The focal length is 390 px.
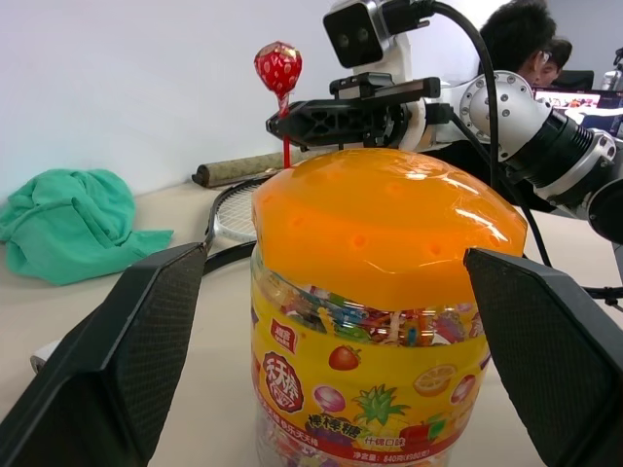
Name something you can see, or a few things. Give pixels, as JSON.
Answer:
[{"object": "person", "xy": [522, 38]}]

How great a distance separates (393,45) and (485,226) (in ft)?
0.577

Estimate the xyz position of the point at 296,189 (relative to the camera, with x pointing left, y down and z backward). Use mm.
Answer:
(6, -19, -160)

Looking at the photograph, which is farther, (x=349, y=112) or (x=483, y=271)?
(x=349, y=112)

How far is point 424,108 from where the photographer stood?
0.853 ft

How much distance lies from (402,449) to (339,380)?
0.132ft

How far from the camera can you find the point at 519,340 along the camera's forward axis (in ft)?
0.253

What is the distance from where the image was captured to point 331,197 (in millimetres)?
149

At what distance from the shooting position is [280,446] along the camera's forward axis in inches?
6.95

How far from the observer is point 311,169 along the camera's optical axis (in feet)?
0.567

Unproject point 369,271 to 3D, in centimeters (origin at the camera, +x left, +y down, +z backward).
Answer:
(-1.9, 1.2, -12.4)

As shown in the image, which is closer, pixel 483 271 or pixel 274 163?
pixel 483 271

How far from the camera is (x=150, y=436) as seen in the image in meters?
0.068

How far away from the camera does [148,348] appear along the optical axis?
67 mm

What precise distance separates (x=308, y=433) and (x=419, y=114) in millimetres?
202

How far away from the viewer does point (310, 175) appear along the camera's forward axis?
167 millimetres

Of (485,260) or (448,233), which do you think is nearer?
(485,260)
